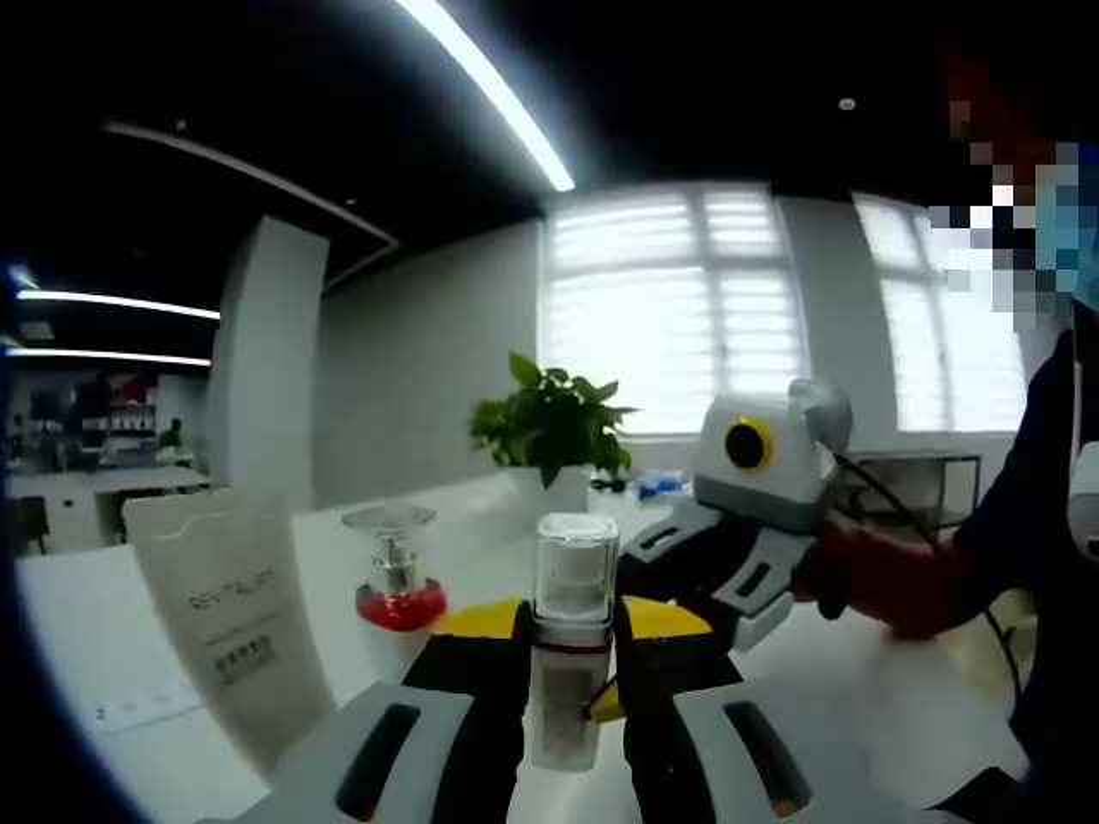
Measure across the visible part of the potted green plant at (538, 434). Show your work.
Physical size ≈ 39.0 cm
Endpoints: (473, 416), (631, 461)
Apparent size = √((631 - 473)² + (461 - 416)²) = 164 px
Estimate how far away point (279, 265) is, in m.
1.799
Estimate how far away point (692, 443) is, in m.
2.109
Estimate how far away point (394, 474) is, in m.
2.833
